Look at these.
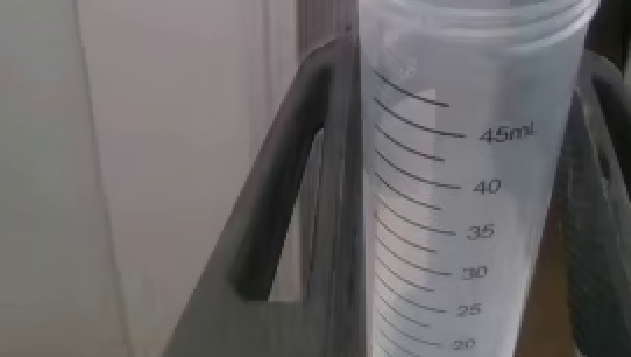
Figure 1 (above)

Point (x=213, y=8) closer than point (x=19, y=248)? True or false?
True.
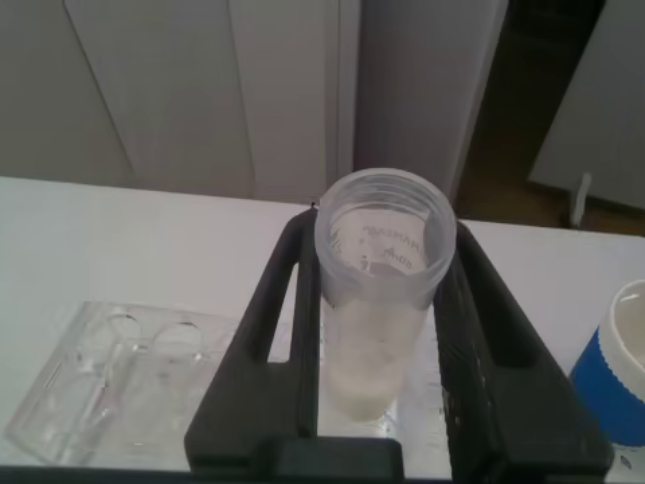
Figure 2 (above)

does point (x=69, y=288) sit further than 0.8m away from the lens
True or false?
False.
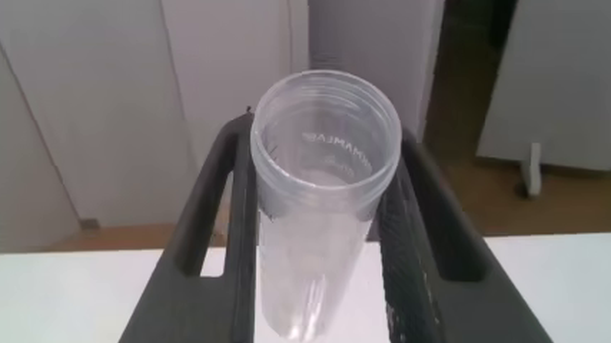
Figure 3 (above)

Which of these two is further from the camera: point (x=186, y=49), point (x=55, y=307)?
Point (x=186, y=49).
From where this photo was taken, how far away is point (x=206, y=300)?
0.074m.
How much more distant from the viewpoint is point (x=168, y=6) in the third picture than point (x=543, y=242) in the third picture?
0.543m.
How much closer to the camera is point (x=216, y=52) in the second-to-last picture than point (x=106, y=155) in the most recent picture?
0.189m.
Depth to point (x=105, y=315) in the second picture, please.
0.289m.
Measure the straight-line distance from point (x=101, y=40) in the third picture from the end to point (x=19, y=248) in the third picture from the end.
0.435m.
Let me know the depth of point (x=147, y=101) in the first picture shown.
1.017m.
